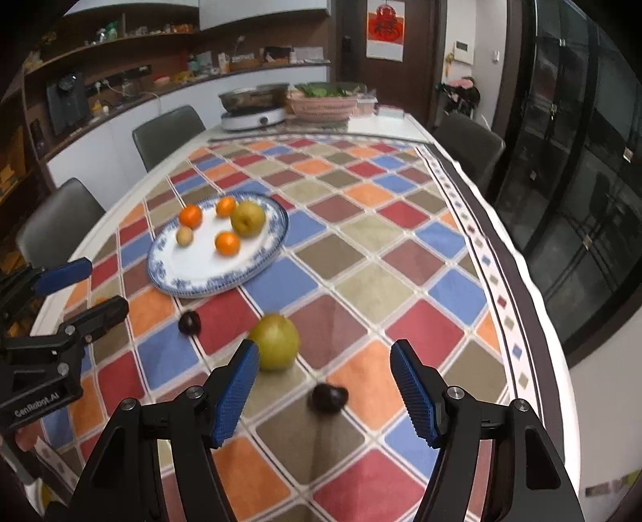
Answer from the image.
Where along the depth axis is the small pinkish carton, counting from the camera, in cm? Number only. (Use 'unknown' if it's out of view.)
unknown
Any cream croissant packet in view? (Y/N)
N
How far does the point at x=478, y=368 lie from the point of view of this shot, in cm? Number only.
20.5
